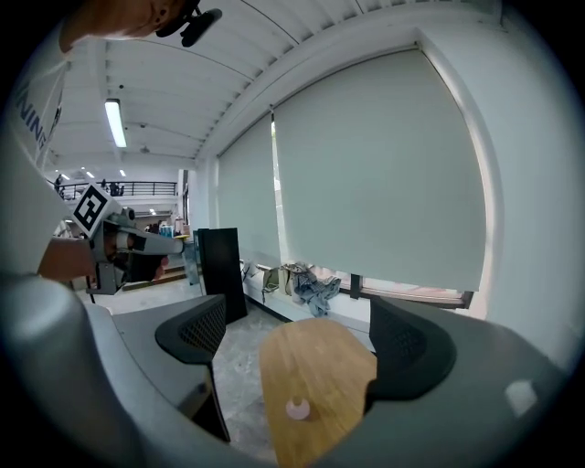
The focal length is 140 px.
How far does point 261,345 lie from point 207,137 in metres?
3.501

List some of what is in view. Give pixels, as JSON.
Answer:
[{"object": "container", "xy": [297, 409]}]

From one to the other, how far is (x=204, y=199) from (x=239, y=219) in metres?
1.379

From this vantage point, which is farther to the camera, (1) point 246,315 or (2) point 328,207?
(1) point 246,315

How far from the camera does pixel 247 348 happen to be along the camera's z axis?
0.985 metres

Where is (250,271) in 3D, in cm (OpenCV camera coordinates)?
(-60.9, 57.0, 180.8)

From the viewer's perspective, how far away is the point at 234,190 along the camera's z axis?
2194 mm

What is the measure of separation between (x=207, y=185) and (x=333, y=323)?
10.456 ft

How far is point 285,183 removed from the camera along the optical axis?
1.443 meters

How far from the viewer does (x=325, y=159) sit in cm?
111.0

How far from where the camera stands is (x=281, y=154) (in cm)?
144.3

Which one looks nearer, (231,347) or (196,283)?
(231,347)

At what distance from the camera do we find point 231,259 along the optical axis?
53.85 inches

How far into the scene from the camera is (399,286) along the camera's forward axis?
3.273 feet

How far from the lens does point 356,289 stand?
41.80 inches

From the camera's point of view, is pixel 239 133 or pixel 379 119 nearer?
pixel 379 119

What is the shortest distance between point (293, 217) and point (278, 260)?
599 millimetres

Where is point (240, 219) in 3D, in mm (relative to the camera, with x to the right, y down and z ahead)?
(-869, -176, 2116)
